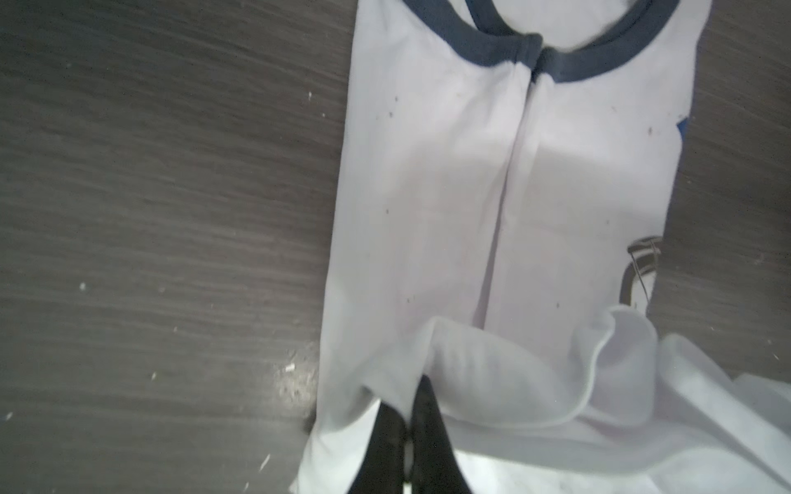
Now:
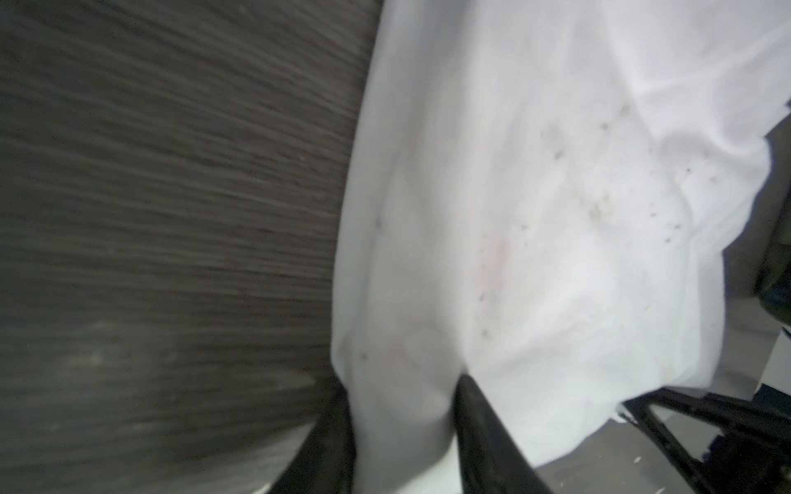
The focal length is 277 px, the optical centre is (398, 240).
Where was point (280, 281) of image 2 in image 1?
[293, 253]
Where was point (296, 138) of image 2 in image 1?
[299, 188]
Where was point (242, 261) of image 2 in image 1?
[277, 243]
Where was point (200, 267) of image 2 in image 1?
[261, 245]
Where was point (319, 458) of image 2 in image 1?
on the gripper
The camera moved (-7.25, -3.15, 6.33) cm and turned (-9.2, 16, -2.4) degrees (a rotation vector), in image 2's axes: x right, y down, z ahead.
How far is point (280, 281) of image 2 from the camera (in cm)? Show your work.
In image 1: (293, 253)
Lens distortion: small
With the camera's turn undone = (293, 253) rotated by (9.2, -16, 2.4) degrees = (190, 199)
Parallax in x = 190 - 280 = -90 px
Pixels from centre = 190 - 398 = -208 px
Depth = (focal length * move right - pixels from centre * move ahead) / parallax = (277 * (-7.25) - (-208) * 6.33) / (-90) = (-2008.25 - (-1316.64)) / (-90) = -691.61 / (-90) = 7.7 cm
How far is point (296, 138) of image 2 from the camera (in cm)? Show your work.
In image 1: (299, 188)
Lens distortion: small
With the camera's turn undone = (299, 188) rotated by (9.2, -16, 2.4) degrees = (195, 120)
Parallax in x = 195 - 296 = -101 px
Pixels from centre = 195 - 398 = -203 px
Depth = (focal length * move right - pixels from centre * move ahead) / parallax = (277 * (-7.25) - (-203) * 6.33) / (-101) = (-2008.25 - (-1284.99)) / (-101) = -723.26 / (-101) = 7.2 cm
